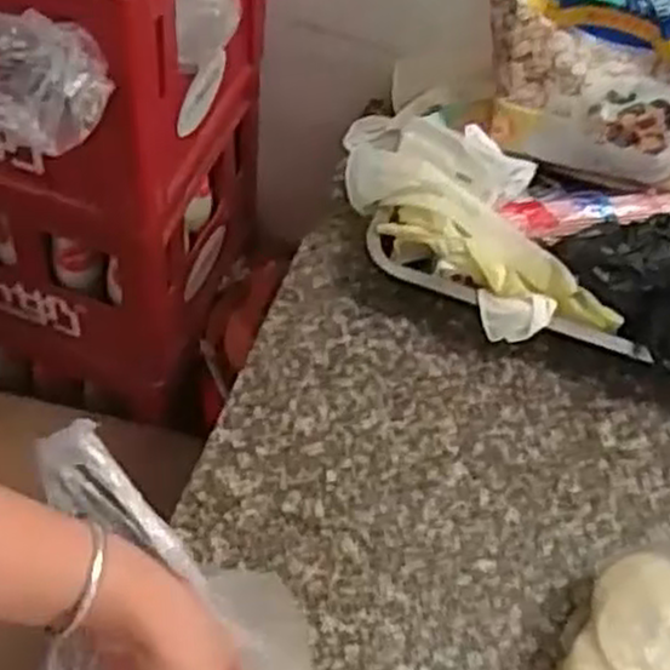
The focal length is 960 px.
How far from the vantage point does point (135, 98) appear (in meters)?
0.723

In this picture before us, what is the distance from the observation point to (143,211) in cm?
81.7

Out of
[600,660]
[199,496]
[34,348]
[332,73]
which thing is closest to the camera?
[600,660]

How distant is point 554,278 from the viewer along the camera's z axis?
0.763 m

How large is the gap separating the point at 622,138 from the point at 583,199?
63mm

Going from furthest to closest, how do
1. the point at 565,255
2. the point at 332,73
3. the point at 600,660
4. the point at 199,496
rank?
the point at 332,73, the point at 565,255, the point at 199,496, the point at 600,660

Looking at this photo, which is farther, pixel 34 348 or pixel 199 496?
pixel 34 348

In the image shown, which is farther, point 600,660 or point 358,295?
point 358,295

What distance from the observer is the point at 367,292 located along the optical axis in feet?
2.714

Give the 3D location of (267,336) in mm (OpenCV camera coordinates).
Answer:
(-56, 1, 788)

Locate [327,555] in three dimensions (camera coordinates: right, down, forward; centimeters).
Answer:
(-0.6, 15.4, 68.9)

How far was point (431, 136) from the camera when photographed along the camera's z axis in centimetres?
80.9

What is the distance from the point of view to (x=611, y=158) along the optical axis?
0.819 meters

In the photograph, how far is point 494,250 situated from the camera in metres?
0.779

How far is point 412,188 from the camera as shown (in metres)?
0.788

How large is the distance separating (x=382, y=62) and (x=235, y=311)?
34.3 cm

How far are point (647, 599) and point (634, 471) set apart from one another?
15.3 cm

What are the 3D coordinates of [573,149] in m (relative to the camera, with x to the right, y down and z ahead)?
(0.198, -0.155, 0.811)

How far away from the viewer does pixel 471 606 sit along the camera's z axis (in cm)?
68.0

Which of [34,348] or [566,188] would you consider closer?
[566,188]

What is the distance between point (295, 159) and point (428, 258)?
310 mm

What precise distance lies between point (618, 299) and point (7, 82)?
0.484m

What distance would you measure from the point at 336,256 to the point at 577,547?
0.999ft
